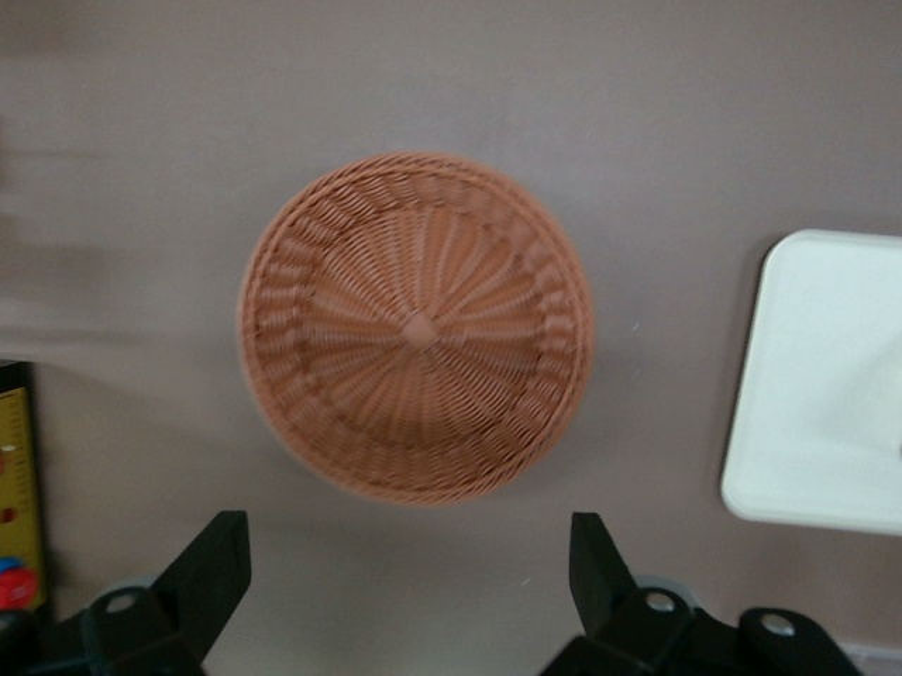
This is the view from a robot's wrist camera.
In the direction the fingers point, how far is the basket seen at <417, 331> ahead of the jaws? roughly 334 millimeters
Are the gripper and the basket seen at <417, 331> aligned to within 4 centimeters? yes
